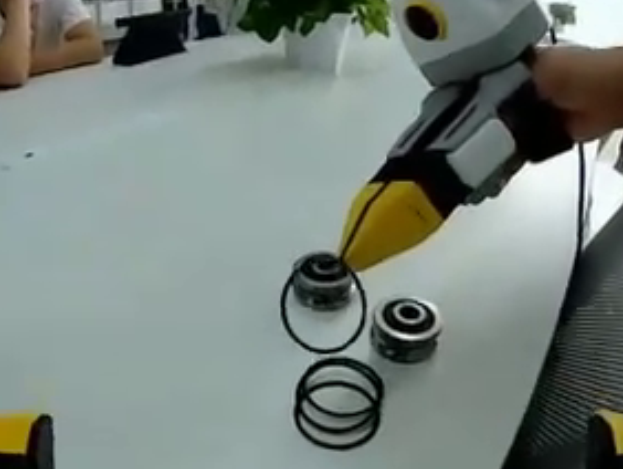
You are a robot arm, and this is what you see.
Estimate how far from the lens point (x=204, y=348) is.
26.7 cm
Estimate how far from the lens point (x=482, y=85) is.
22.4 cm
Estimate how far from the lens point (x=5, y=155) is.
51.4 cm
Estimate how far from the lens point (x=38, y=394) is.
22.1 cm
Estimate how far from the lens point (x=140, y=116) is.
64.9 cm
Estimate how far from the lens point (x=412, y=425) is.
22.2 cm
